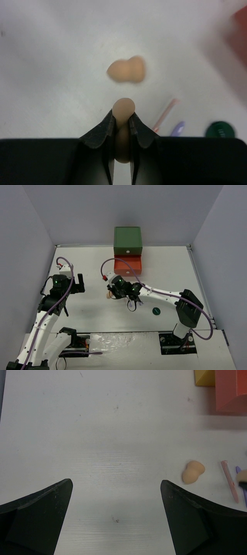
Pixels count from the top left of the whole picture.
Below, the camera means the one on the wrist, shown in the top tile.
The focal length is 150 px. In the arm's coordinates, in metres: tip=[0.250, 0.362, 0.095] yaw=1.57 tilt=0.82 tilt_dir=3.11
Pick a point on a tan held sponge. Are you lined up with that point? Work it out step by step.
Tan held sponge: pixel (123, 106)
Where the gripper would land if it went straight down: (122, 113)
Error right in the picture ~ 0.000 m
Error up in the picture ~ 0.009 m
Picture right, in the arm's axes = (cos(yaw), sin(yaw)) = (cos(1.57), sin(1.57)) = (0.001, 1.000)
Picture up, in the arm's axes = (-sin(yaw), cos(yaw)) = (-1.000, 0.001)
Move = error right * picture right + error up * picture up = 0.000 * (0.001, 1.000) + 0.009 * (-1.000, 0.001) = (-0.009, 0.000) m
New position = tip + move = (0.250, 0.362) + (-0.009, 0.000) = (0.241, 0.362) m
Distance to move = sqrt((-0.009)**2 + 0.000**2) = 0.009 m
Lined up (within 0.02 m)? 0.009 < 0.02, so yes
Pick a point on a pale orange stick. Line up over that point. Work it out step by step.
Pale orange stick: pixel (166, 113)
Where the gripper would land if it went straight down: (122, 113)
Error right in the picture ~ 0.072 m
Error up in the picture ~ -0.018 m
Picture right, in the arm's axes = (cos(yaw), sin(yaw)) = (cos(1.57), sin(1.57)) = (0.001, 1.000)
Picture up, in the arm's axes = (-sin(yaw), cos(yaw)) = (-1.000, 0.001)
Move = error right * picture right + error up * picture up = 0.072 * (0.001, 1.000) + (-0.018) * (-1.000, 0.001) = (0.018, 0.072) m
New position = tip + move = (0.250, 0.362) + (0.018, 0.072) = (0.268, 0.434) m
Distance to move = sqrt(0.018**2 + 0.072**2) = 0.074 m
Lined up before moving (within 0.02 m)? 0.074 >= 0.02, so no
